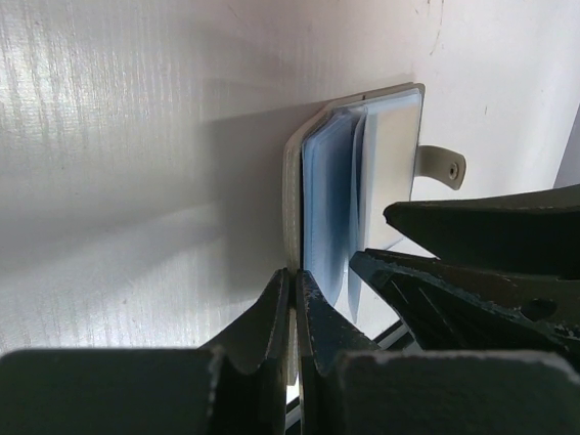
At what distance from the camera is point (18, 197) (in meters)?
0.108

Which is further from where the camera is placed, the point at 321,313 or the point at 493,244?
the point at 493,244

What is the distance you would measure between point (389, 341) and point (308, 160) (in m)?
0.230

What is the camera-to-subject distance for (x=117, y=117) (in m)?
0.121

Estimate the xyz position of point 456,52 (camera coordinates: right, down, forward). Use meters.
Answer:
(0.110, -0.109, 0.265)

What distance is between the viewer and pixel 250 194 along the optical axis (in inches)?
6.66

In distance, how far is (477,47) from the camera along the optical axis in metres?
0.284

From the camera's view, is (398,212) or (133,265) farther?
(398,212)

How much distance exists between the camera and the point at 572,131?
0.636 meters

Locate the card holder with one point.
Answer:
(392,123)

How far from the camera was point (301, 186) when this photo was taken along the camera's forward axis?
0.476ft

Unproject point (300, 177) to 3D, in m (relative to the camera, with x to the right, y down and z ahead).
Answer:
(0.004, -0.014, 0.144)

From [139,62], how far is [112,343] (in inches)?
3.75

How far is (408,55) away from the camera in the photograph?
0.736ft

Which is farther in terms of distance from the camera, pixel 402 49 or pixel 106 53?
pixel 402 49

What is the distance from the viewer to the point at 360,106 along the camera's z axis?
0.647 ft

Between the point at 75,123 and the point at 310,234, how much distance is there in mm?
85

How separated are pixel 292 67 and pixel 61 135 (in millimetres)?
91
